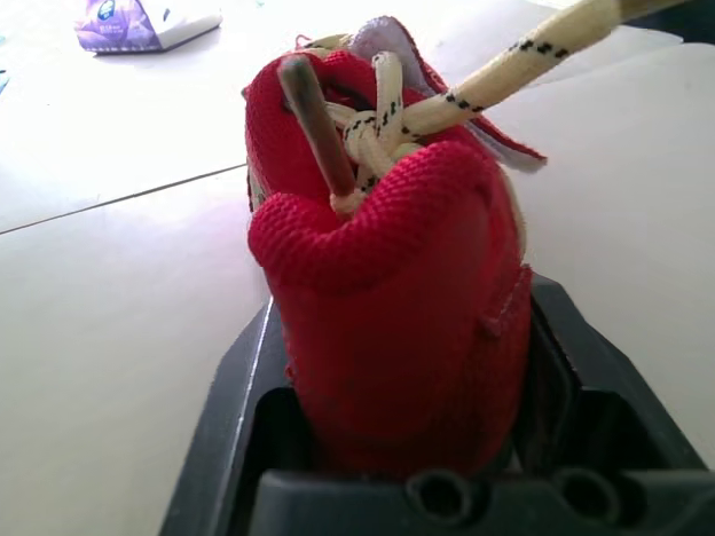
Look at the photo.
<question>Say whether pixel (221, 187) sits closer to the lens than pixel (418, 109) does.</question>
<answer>No.</answer>
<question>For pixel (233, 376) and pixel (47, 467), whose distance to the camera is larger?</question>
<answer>pixel (47, 467)</answer>
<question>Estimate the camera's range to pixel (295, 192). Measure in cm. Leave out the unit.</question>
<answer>7.0</answer>
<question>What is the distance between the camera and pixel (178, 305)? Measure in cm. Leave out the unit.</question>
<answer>12.1</answer>
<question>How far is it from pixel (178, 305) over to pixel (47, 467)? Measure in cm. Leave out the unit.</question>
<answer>4.6</answer>
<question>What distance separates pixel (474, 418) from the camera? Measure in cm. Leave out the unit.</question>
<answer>6.3</answer>
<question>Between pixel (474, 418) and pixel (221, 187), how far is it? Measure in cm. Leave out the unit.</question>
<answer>14.1</answer>
